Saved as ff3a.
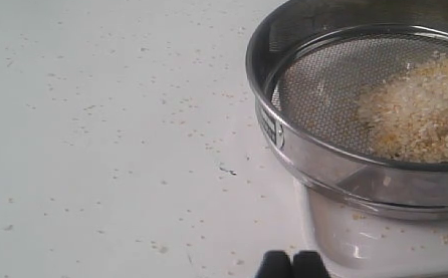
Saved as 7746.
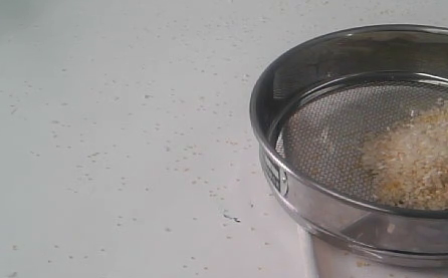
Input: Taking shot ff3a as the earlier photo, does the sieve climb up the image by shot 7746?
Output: no
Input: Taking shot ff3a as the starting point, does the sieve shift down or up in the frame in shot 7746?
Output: down
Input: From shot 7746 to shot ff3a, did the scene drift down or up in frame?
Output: up
